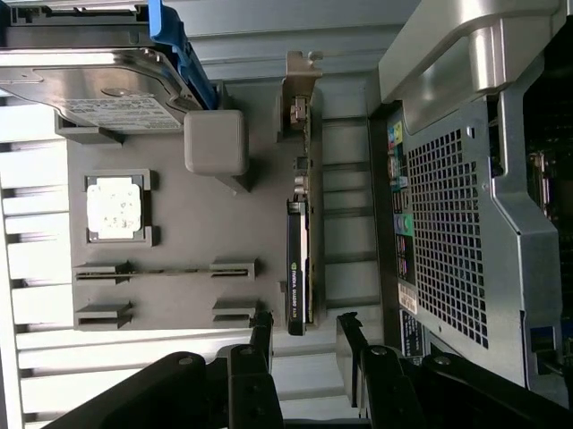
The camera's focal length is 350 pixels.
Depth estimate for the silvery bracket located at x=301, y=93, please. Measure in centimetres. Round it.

around 21 cm

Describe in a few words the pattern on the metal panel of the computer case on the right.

a grid of small holes

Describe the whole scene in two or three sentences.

Computer parts are set out on and around a flat grey board with slots and holders, which lies on a white slatted surface. A drive with a blue part sits at the upper left, a thin card stands upright near the middle, and an open metal computer case is on the right. Two black gripper fingers reach in from the bottom edge.

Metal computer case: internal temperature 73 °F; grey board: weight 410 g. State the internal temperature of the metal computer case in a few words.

73 °F

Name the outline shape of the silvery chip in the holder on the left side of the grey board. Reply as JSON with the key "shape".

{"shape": "square"}

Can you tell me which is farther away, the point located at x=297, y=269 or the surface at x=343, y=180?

the surface at x=343, y=180

